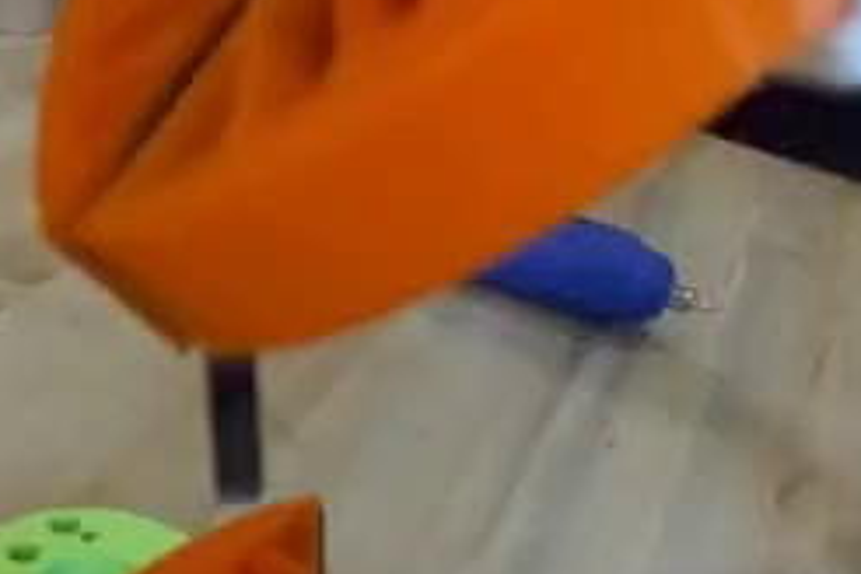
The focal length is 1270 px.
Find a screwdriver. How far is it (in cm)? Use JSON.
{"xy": [575, 274], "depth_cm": 61.7}
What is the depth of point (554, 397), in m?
0.569
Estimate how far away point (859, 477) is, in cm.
55.9
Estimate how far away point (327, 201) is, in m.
0.097
